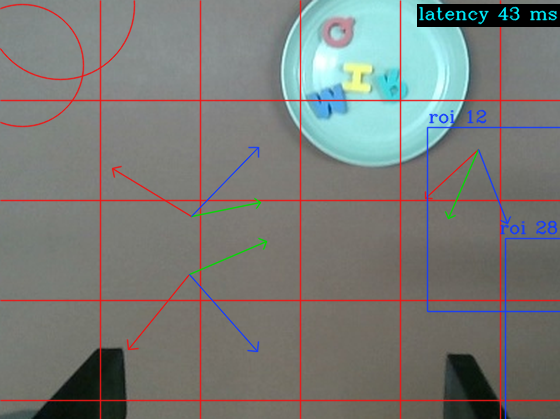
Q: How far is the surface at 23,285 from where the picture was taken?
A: ~27.4 in.
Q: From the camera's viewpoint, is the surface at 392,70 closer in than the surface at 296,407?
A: Yep.
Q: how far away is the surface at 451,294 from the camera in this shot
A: ~24.7 in.
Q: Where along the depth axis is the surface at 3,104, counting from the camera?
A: ~25.7 in.
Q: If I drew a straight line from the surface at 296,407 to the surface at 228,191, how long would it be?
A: ~11.0 in.
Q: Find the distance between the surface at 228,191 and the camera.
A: ~25.1 in.
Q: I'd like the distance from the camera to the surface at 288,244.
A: ~25.2 in.
